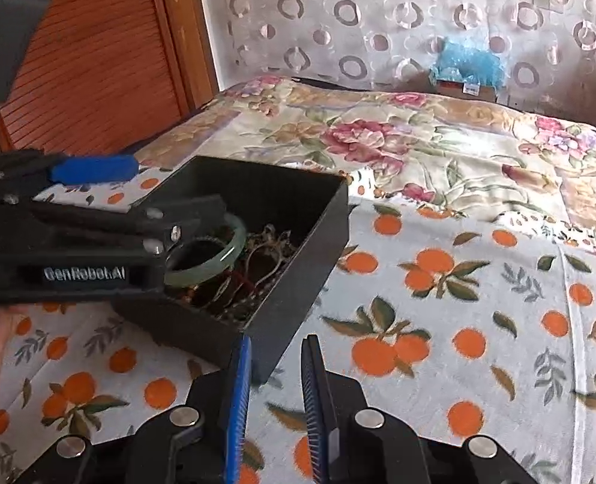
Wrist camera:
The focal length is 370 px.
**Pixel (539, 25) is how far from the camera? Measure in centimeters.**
127.9

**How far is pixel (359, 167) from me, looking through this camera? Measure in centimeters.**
88.7

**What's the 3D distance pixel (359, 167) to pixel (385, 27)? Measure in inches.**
49.3

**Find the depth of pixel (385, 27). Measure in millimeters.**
1659

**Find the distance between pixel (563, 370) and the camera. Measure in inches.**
6.7

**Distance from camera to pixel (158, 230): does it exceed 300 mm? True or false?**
false

